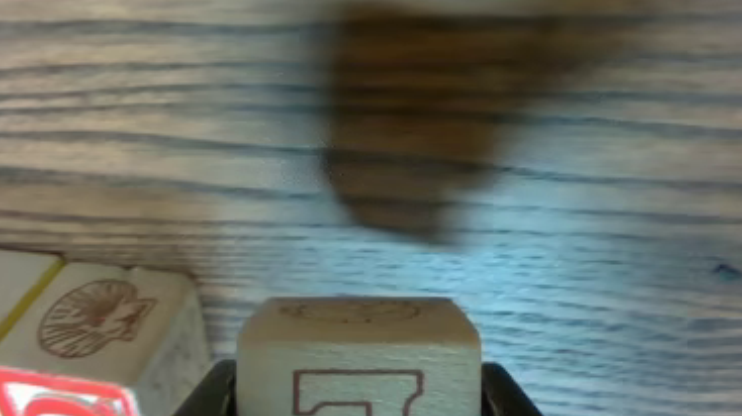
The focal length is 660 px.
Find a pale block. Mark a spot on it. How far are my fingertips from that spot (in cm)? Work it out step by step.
Where the fingertips would meet: pixel (356, 401), depth ~ 9.5 cm
Pale block: pixel (356, 364), depth ~ 8.0 cm
Forward = object depth - fingertip depth = 8.0 - 9.5 = -1.5 cm
Right of the fingertips ~ 0.0 cm
Down from the fingertips ~ -1.0 cm
Straight-line distance = sqrt(forward**2 + right**2 + down**2) = sqrt((-1.5)**2 + 0.0**2 + (-1.0)**2) = 1.8 cm
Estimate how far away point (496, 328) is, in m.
0.13
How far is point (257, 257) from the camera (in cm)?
13.1
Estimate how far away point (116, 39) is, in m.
0.11
